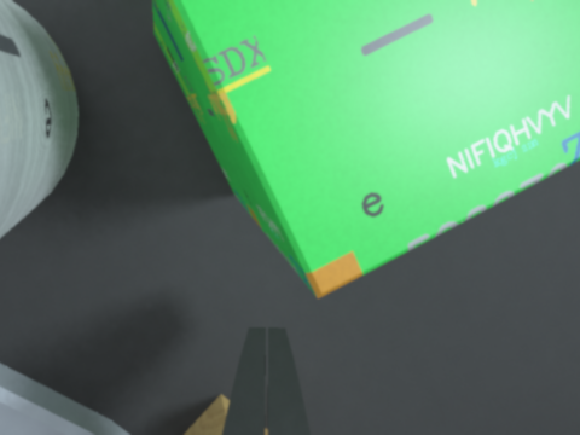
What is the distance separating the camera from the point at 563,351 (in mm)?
210

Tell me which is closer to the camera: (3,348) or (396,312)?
(3,348)

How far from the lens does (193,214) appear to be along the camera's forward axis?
17.1 centimetres

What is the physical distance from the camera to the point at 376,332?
192 mm

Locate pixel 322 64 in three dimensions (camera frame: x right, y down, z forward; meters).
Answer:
(0.004, -0.020, 0.076)

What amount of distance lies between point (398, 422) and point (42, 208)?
0.136 metres

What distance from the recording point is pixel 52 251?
0.538 feet

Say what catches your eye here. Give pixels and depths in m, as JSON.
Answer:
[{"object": "box", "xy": [399, 110], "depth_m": 0.080}]

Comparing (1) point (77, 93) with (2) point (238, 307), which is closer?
(1) point (77, 93)

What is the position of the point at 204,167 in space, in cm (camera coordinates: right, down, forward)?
(-2.5, -1.5, 16.9)

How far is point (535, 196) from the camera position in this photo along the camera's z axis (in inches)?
7.69

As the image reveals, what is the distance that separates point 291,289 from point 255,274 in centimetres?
1.3

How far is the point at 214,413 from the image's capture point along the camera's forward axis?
178 millimetres

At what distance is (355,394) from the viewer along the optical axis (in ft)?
0.641

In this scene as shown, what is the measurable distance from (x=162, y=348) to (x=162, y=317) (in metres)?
0.010

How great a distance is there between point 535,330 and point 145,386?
0.135 metres

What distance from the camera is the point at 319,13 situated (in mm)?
75
